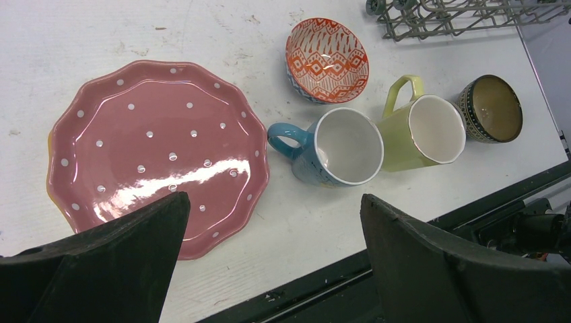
The fingertips lie closer to one of the pale-yellow mug at (421,128) and the pink white-dotted scalloped plate at (157,134): the pink white-dotted scalloped plate.
Along the gripper's pointing direction, the light-blue mug at (336,157) lies ahead of the fingertips by 16.3 centimetres.
Relative to the gripper, the light-blue mug at (336,157) is on the right.
